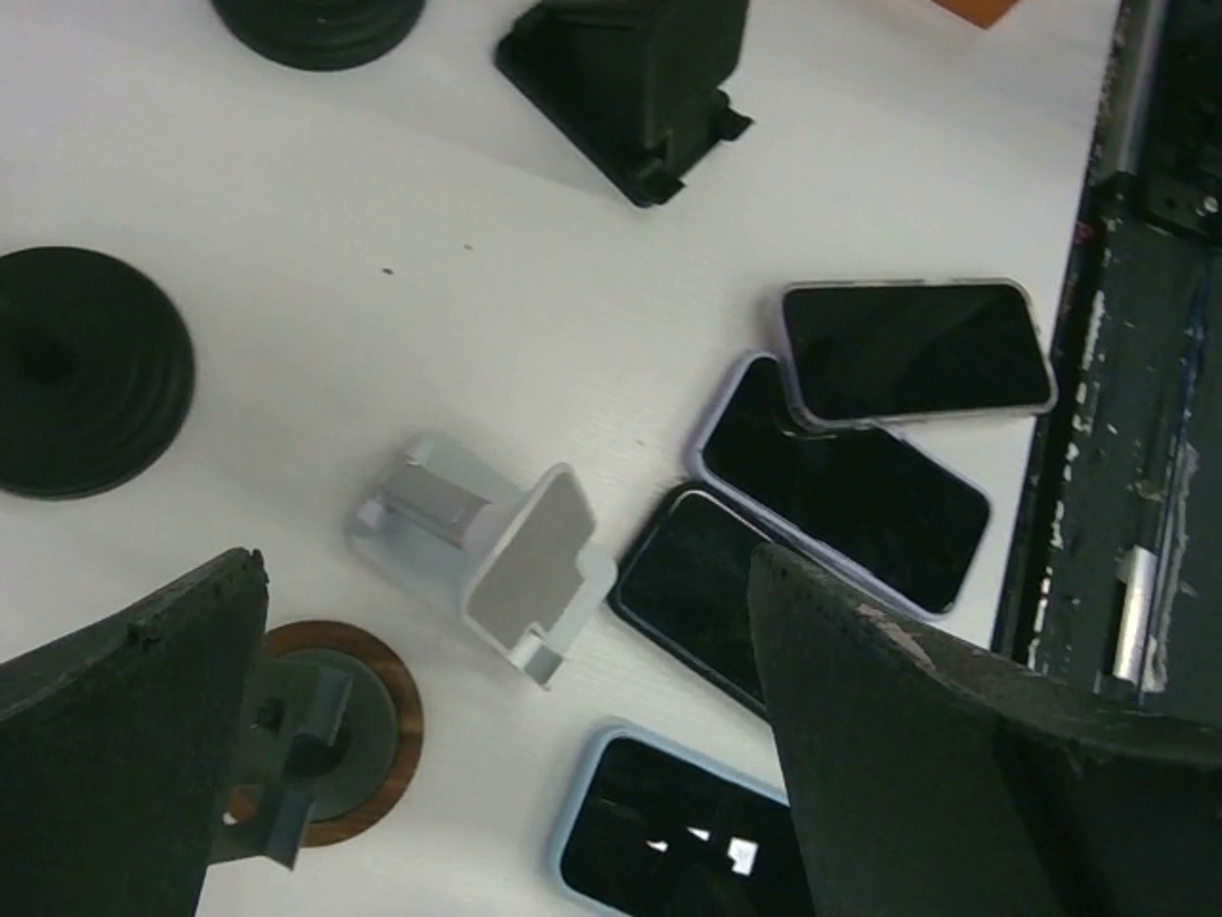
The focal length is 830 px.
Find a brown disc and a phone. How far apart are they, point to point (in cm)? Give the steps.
Brown disc: at (308, 635), depth: about 35.9 cm
Phone: at (881, 514), depth: about 40.3 cm
Offset across the image: about 27.4 cm
Depth offset = 40.3 - 35.9 = 4.4 cm
Straight-line distance = sqrt(offset across the image^2 + depth offset^2) = sqrt(27.4^2 + 4.4^2) = 27.8 cm
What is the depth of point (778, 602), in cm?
13.1
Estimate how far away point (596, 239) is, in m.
0.41
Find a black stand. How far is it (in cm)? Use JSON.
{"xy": [617, 65], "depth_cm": 42.4}
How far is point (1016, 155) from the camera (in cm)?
46.0
